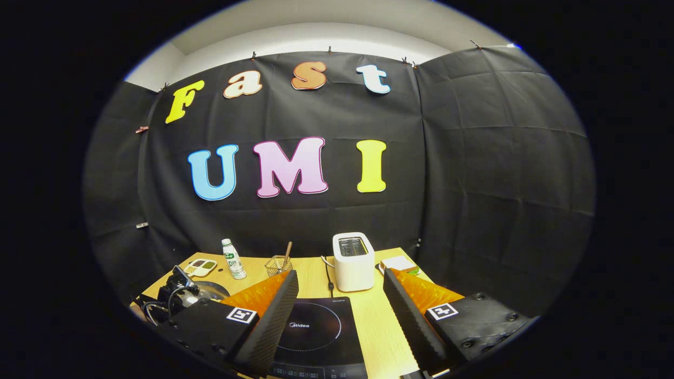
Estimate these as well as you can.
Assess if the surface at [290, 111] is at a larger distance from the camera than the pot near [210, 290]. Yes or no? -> Yes.
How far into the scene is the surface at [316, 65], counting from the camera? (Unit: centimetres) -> ~83.9 centimetres.
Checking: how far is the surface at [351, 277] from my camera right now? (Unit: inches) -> ~17.9 inches.
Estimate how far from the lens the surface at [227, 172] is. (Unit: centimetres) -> ~80.2 centimetres.
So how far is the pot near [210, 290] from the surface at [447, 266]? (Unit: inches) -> ~44.5 inches.
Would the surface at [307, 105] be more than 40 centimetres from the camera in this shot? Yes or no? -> Yes.
